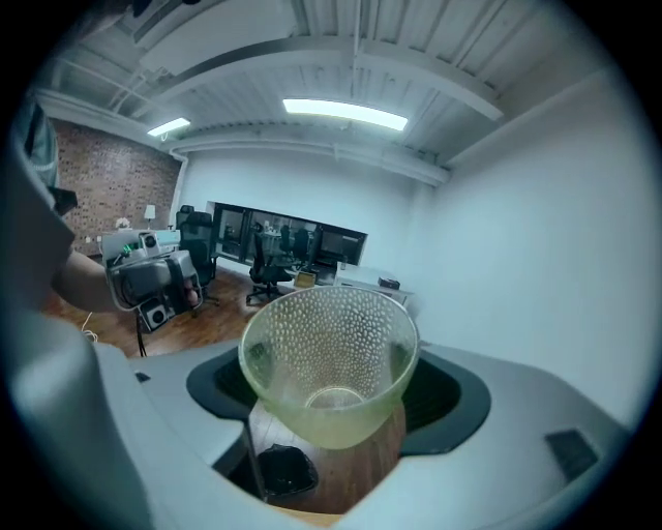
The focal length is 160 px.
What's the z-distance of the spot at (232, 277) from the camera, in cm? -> 253.1 centimeters
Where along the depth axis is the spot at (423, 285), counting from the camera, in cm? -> 175.4 centimeters
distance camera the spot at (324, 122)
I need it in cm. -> 176.6 centimeters
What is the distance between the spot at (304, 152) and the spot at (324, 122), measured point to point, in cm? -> 58.1 centimeters
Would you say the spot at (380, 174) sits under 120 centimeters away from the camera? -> Nope
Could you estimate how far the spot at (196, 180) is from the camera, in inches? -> 97.2 inches
